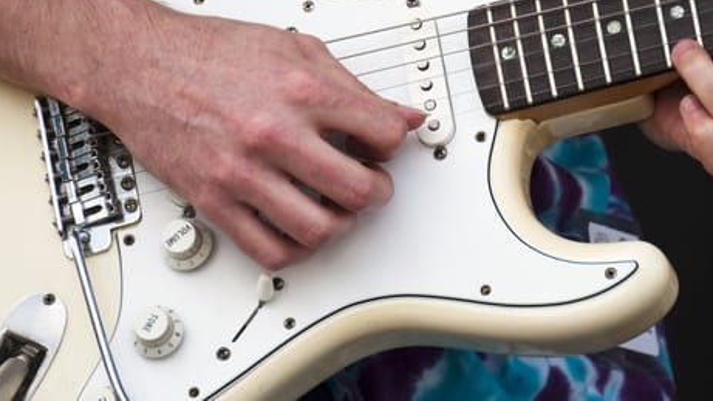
> The fret wire located at (497, 59) closer than 2.5 m to the lens?
yes
> Find the depth of the tremolo bridge. (Unit: m) Roughly is fine.
1.11 m
> How far back from the lens is point (84, 219), in m? Roughly is fine.
1.10 m
